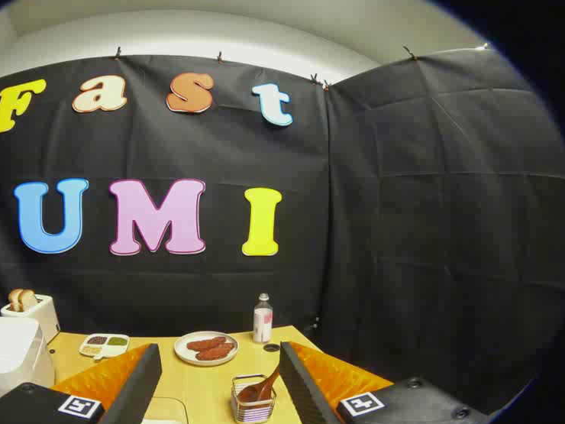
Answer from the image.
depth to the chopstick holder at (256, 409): 0.308 m.
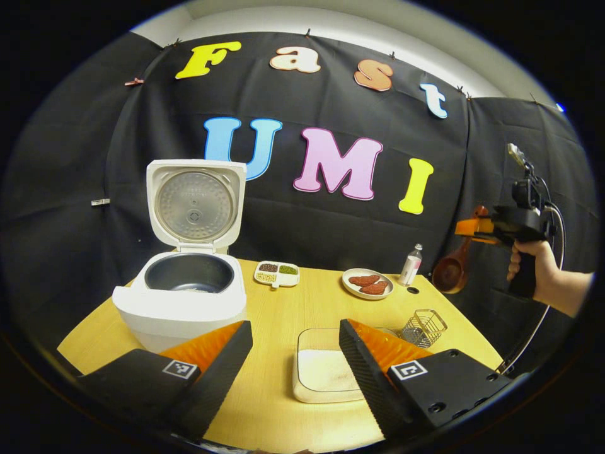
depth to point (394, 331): 0.424 m.
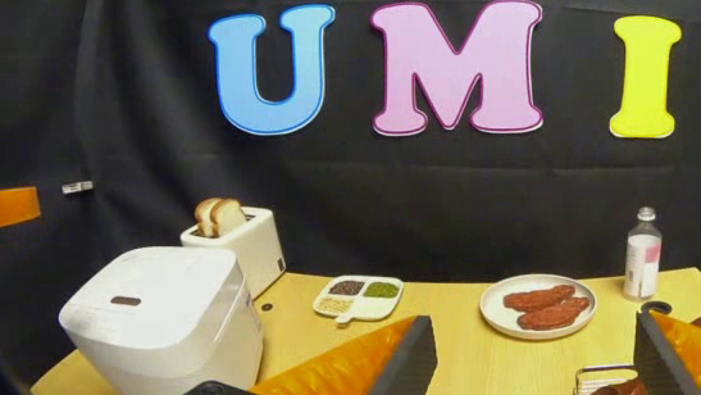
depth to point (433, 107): 0.815 m.
